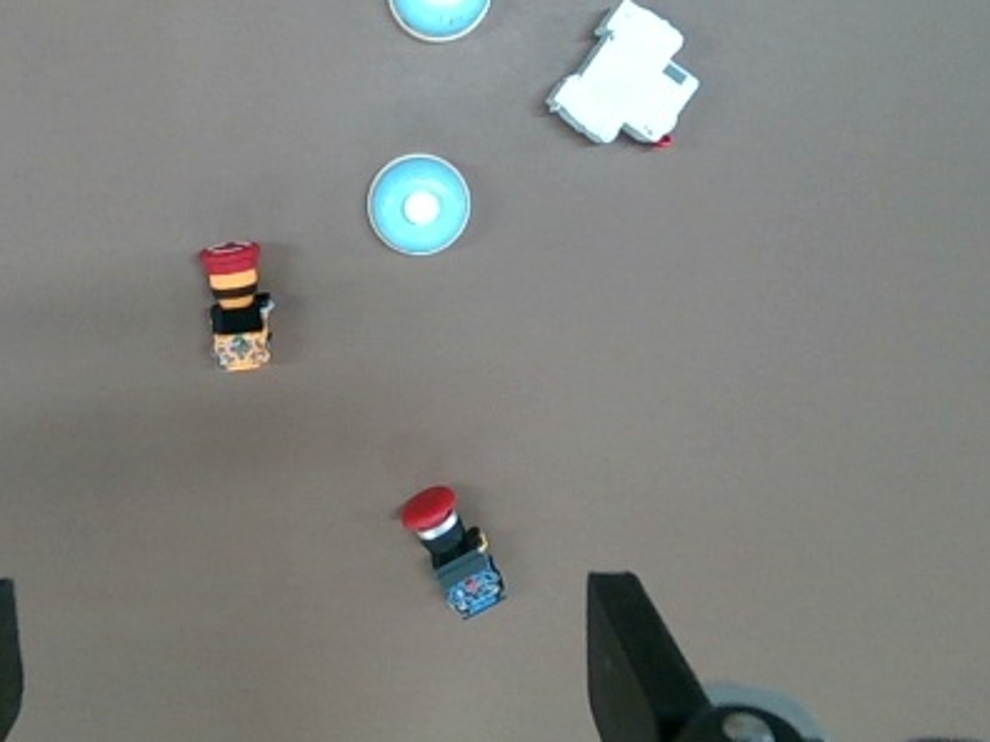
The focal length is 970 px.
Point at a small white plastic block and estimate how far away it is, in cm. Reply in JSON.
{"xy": [628, 88], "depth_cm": 57.4}
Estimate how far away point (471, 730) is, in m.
0.654
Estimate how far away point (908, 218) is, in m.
0.613
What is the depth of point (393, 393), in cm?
63.0
